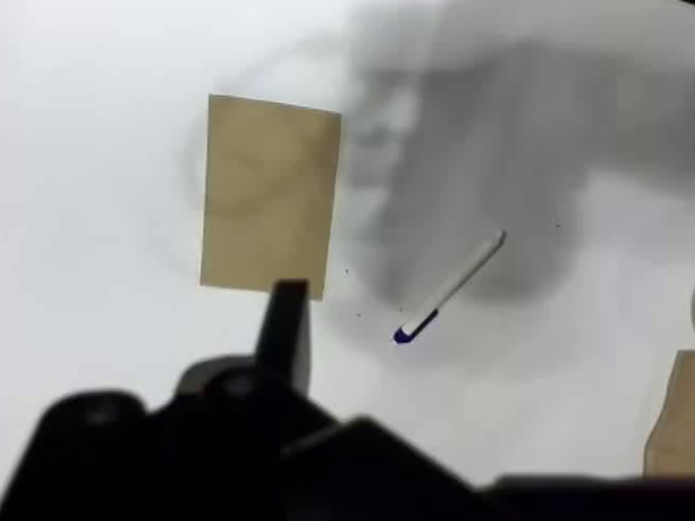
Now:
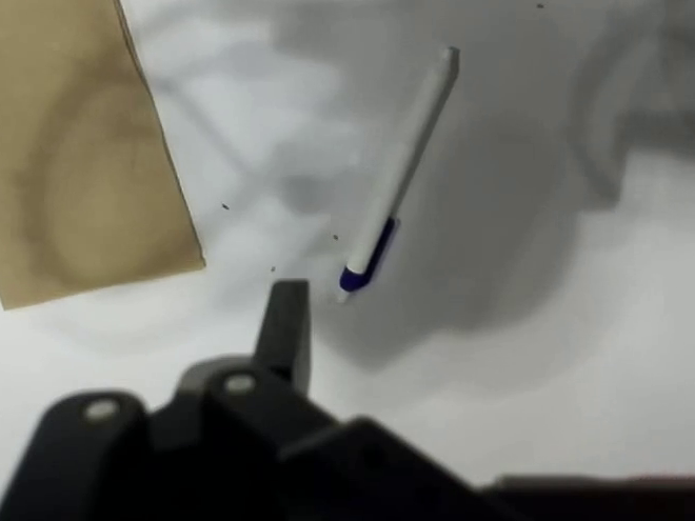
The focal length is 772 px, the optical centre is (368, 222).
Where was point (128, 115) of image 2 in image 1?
[318, 206]
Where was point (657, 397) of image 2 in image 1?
[555, 474]
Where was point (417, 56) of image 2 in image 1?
[483, 229]
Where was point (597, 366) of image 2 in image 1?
[525, 441]
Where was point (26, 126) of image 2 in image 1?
[262, 193]
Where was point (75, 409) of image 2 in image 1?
on the gripper
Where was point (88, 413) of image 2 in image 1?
on the gripper
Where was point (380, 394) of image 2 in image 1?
[390, 411]
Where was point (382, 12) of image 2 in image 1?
[473, 200]
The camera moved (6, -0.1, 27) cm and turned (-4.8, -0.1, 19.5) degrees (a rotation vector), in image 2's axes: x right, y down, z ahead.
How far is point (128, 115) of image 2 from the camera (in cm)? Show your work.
In image 1: (318, 206)
Lens distortion: small
With the camera's turn undone = (318, 206) rotated by (4.8, 0.1, -19.5) degrees = (306, 160)
Shift in x = 306 - 128 = 178 px
Pixels from centre = 306 - 368 = -62 px
Depth = (focal length * move right - pixels from centre * move ahead) / shift = (772 * 6 - (-62) * 27) / 178 = (4632 - (-1674)) / 178 = 6306 / 178 = 35.4 cm
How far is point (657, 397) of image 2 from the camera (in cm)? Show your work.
In image 1: (555, 474)
Lens distortion: small
With the camera's turn undone = (555, 474) rotated by (4.8, 0.1, -19.5) degrees = (614, 331)
Shift in y = 331 - 397 = -66 px
Pixels from centre = 331 - 222 = 109 px
Depth = (focal length * move down - pixels from centre * move ahead) / shift = (772 * (-0.1) - 109 * 27) / (-66) = (-77.2 - 2943) / (-66) = -3020.2 / (-66) = 45.8 cm
